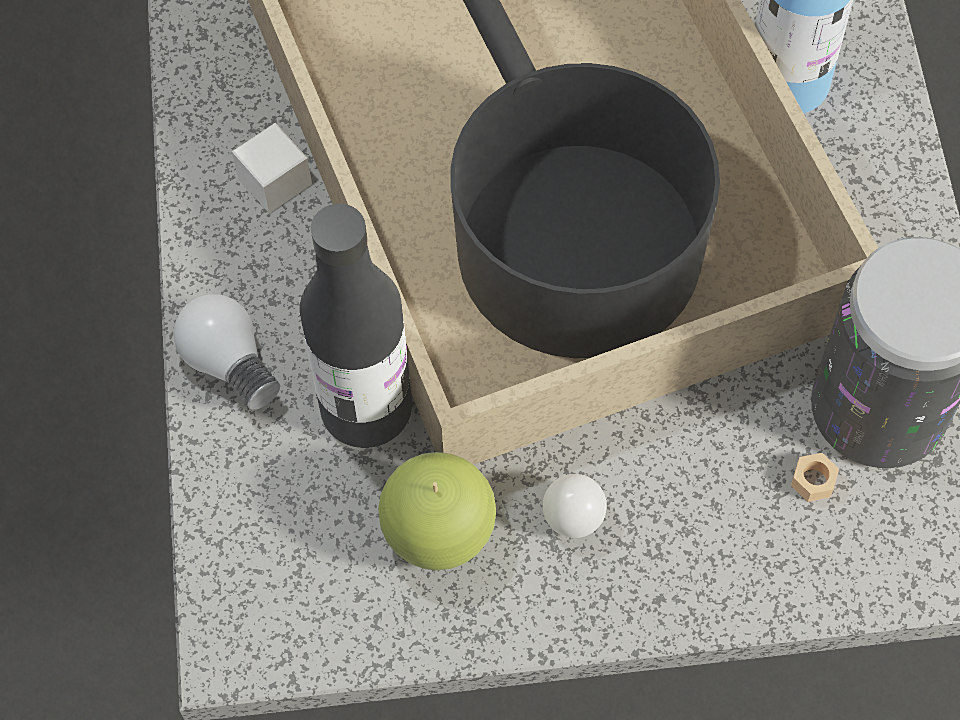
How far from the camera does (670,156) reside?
1299 millimetres

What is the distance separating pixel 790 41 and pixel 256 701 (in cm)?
54.9

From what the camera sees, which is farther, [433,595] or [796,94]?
[796,94]

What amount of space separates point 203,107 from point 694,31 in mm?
353

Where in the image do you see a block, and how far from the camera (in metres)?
(272, 167), 1.299 metres

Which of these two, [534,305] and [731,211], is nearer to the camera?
[534,305]

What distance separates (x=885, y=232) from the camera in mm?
1312

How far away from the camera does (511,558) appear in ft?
3.978

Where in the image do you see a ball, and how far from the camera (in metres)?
[574, 505], 1.186 metres

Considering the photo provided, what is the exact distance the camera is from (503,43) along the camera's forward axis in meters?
1.261

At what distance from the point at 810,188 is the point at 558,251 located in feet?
0.563

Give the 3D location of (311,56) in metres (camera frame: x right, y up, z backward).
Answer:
(-0.120, 0.216, -1.378)

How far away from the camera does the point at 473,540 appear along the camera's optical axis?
1.168 meters

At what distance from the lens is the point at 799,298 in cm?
120.8

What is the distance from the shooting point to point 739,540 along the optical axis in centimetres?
121.6

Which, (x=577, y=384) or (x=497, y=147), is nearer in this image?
(x=577, y=384)

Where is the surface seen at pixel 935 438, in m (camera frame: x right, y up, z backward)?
(0.285, -0.049, -1.210)

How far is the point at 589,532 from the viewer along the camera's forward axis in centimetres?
119.8

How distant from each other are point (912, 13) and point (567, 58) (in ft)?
3.081
